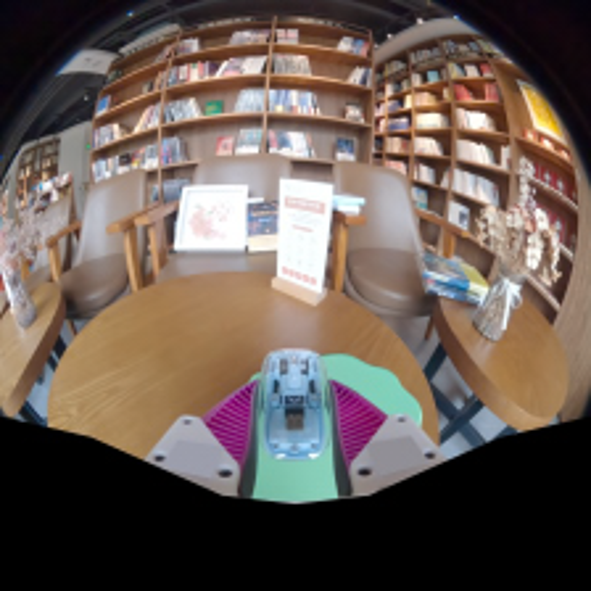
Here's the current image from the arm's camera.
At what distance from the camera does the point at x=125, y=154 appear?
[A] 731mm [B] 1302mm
[B] 1302mm

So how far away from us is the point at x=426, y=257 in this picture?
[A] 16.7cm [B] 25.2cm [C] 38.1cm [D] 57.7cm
[D] 57.7cm

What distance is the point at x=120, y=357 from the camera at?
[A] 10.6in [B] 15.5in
[A] 10.6in

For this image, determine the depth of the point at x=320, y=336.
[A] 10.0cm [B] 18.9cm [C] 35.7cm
[C] 35.7cm

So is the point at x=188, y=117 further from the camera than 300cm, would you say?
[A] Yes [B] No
[B] No

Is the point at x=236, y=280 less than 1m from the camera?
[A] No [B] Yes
[B] Yes

